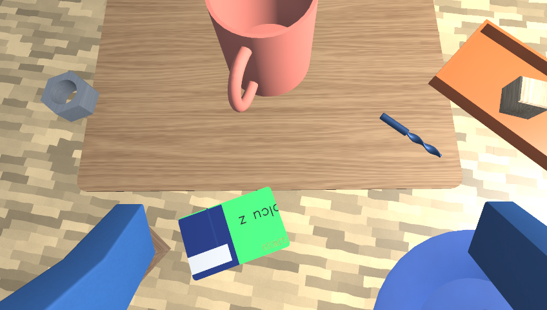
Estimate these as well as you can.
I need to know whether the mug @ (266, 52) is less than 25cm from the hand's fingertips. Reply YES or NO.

YES

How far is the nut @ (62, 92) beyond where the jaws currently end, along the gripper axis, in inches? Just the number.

8.2

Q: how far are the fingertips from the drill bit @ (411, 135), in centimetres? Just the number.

20.8

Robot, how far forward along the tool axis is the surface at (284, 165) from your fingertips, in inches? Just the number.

6.4

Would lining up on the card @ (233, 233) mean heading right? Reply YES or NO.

NO

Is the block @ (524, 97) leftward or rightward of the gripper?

right

